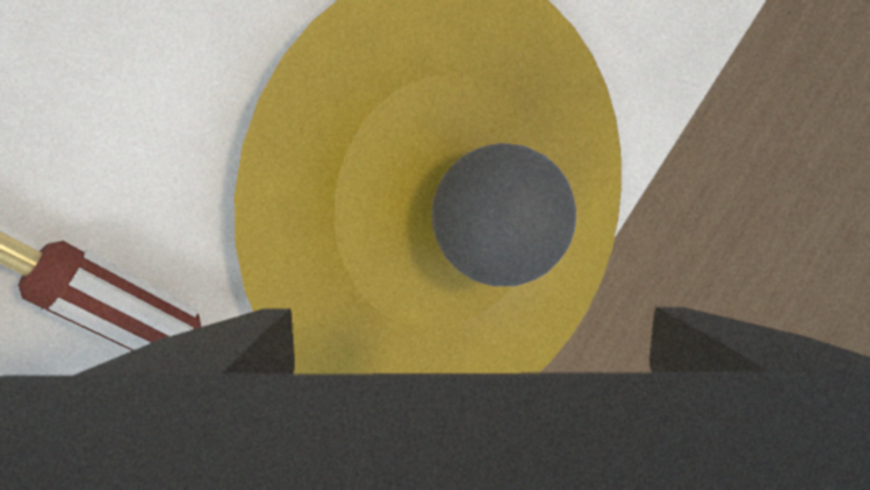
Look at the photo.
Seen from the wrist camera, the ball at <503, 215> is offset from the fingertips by 0.019 m right.
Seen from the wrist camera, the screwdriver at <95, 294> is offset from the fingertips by 0.116 m left.
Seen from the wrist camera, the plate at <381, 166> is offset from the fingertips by 0.030 m left.
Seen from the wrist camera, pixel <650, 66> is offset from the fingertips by 0.114 m right.
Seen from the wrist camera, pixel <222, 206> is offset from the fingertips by 0.088 m left.
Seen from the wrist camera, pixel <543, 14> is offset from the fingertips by 0.042 m right.
